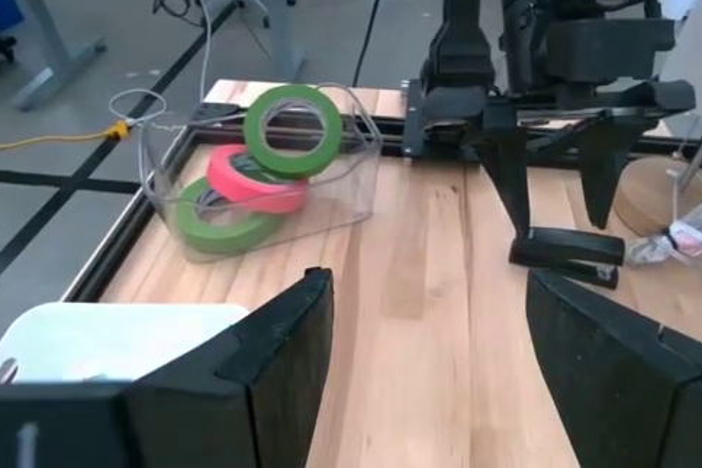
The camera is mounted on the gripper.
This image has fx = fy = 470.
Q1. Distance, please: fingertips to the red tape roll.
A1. 44.6 centimetres

